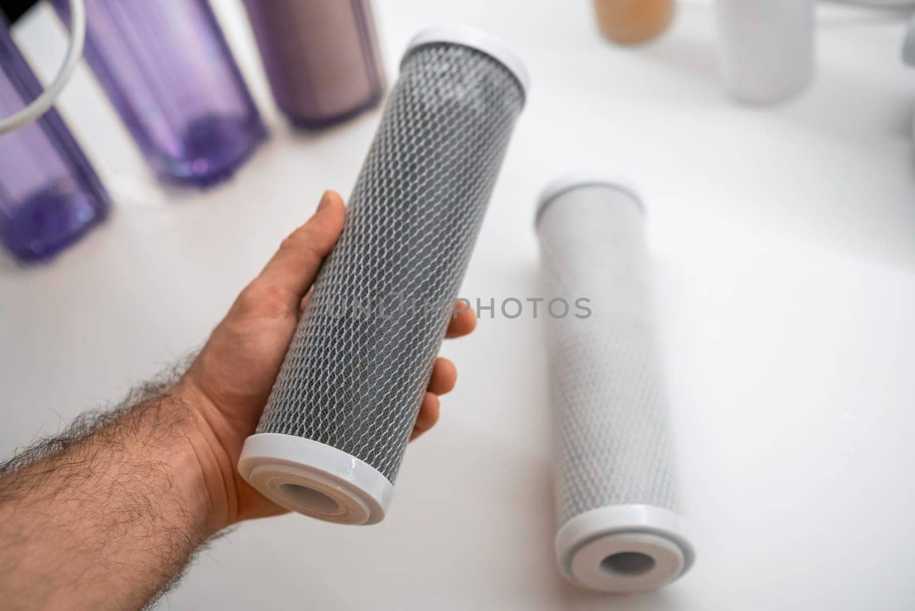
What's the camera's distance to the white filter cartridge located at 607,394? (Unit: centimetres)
The depth is 63.0 centimetres.
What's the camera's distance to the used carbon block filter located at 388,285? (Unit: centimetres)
The depth is 57.9 centimetres.
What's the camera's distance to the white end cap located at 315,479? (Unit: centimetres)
The depth is 54.9 centimetres.
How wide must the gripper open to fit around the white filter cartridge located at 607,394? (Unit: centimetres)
Somewhere near 5.8 centimetres.
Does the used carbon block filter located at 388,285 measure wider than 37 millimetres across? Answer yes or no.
Yes.
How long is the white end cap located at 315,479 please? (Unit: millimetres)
It comes to about 72 millimetres.
